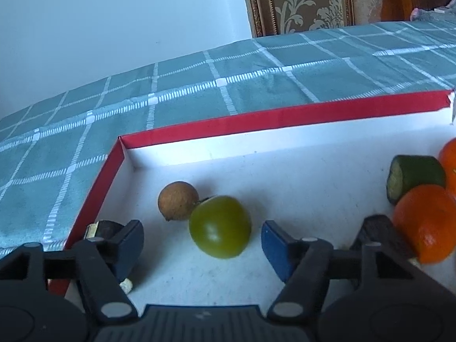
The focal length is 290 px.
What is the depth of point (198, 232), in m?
0.154
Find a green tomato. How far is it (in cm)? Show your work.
Position in the image: (218, 222)
Endpoints: (219, 195), (219, 258)
Apparent size = 258 - 195 = 63 px
Real size ~ 3.5 cm
Depth = focal length * real size / apparent size = 290 * 3.5 / 63 = 16.1 cm
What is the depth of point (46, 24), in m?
0.586
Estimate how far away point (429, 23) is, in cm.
48.7
